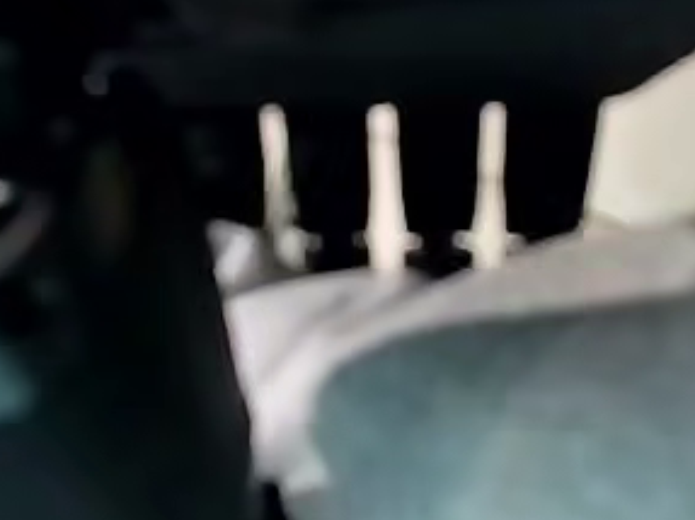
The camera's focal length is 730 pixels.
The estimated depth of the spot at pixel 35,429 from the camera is 7.0 cm.
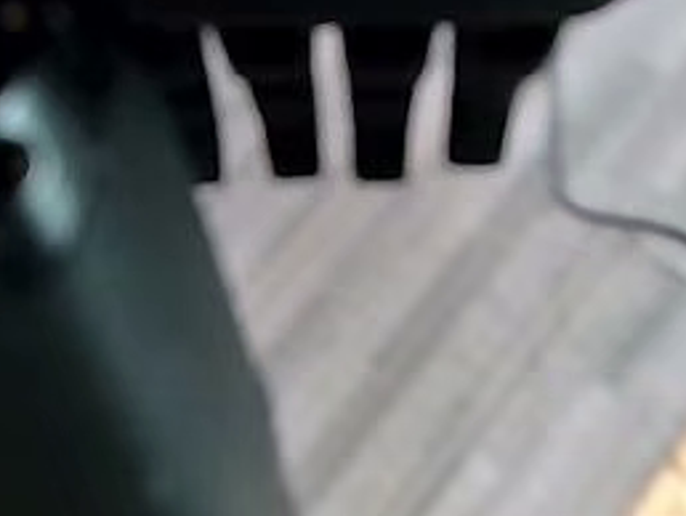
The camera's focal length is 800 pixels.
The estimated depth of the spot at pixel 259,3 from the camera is 6.9 cm.
